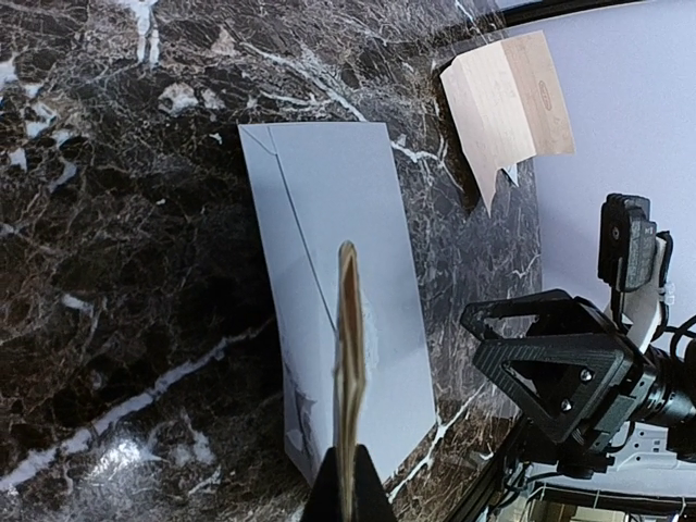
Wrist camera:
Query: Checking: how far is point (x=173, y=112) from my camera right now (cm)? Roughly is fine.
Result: Depth: 12 cm.
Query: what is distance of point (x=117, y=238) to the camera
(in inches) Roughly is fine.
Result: 4 in.
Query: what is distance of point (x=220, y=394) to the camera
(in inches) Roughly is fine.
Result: It's 5 in away.
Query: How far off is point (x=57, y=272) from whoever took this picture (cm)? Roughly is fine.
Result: It's 9 cm away.
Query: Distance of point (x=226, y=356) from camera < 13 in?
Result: yes
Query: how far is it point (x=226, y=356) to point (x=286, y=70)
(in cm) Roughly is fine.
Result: Approximately 13 cm.
